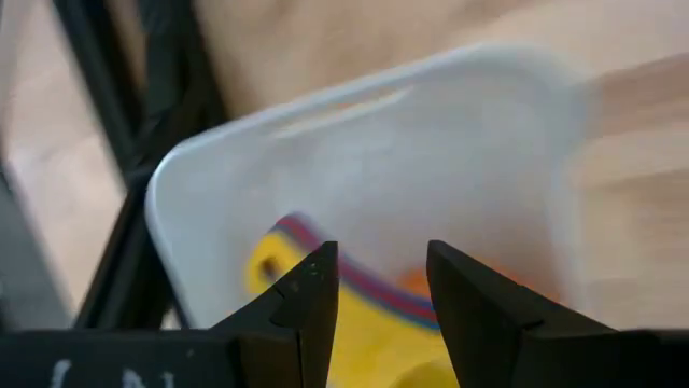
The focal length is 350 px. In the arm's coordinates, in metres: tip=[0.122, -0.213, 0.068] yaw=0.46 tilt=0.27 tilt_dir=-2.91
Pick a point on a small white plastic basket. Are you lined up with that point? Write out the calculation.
Small white plastic basket: pixel (415, 156)
Spot straight below the gripper: (407, 193)
Offset right in the picture ≈ 0.003 m
Offset up in the picture ≈ 0.019 m
Picture right, in the arm's axes = (cos(yaw), sin(yaw)) = (cos(0.46), sin(0.46)) = (0.896, 0.444)
Picture up, in the arm's axes = (-sin(yaw), cos(yaw)) = (-0.444, 0.896)
Move = offset right · picture right + offset up · picture up = 0.003 · (0.896, 0.444) + 0.019 · (-0.444, 0.896) = (-0.006, 0.018) m
Goal = tip + move = (0.122, -0.213) + (-0.006, 0.018) = (0.116, -0.195) m
Distance to move = √((-0.006)² + 0.018²) = 0.019 m
Lined up (within 0.02 m)? 0.019 < 0.02, so yes
